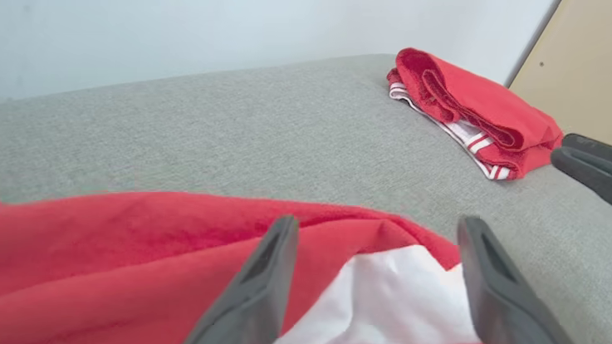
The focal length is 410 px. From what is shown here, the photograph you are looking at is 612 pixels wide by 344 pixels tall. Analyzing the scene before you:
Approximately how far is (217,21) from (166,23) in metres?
0.059

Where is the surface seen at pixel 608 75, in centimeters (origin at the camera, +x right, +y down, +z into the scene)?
(71.0, -23.5, 86.2)

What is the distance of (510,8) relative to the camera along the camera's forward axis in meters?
0.919

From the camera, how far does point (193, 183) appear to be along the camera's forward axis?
24.0 cm

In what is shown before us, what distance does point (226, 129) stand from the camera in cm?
29.2

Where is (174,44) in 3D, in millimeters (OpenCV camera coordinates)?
(-138, -137, 482)

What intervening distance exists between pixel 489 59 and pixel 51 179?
1004 millimetres

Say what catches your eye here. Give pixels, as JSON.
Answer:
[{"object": "white band", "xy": [382, 297]}]

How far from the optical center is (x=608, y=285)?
0.854 ft

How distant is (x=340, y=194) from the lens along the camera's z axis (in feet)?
0.859

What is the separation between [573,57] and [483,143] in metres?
0.796

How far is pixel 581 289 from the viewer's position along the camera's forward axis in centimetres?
24.9

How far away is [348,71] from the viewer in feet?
1.440

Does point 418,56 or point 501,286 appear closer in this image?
point 501,286

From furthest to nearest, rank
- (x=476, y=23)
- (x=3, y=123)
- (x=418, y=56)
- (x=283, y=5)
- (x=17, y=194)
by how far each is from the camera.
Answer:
(x=476, y=23) > (x=283, y=5) > (x=418, y=56) > (x=3, y=123) > (x=17, y=194)

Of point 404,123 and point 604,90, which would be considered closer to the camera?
point 404,123

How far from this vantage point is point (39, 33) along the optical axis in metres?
0.398

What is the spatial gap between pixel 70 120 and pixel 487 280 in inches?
10.58
